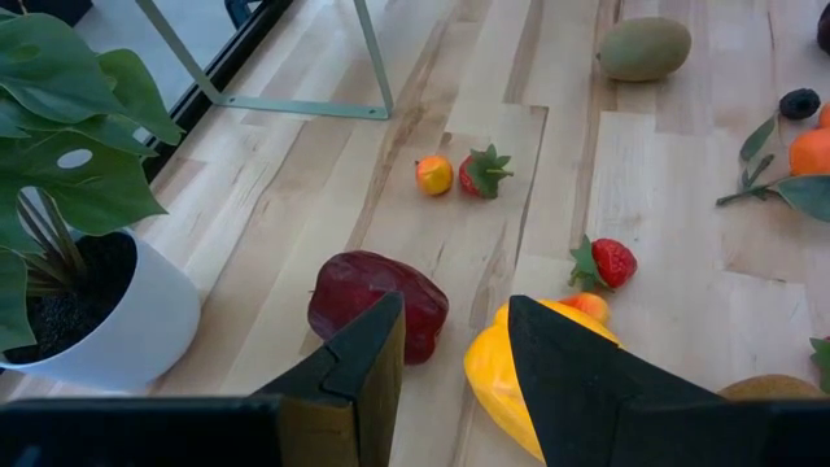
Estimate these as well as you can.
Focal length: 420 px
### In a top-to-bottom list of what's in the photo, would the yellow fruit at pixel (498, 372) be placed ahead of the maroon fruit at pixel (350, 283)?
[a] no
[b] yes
[a] no

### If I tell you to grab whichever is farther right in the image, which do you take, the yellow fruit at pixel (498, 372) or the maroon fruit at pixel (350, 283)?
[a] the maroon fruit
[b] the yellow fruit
[b] the yellow fruit

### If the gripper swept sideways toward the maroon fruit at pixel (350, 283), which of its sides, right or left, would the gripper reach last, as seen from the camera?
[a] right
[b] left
[b] left

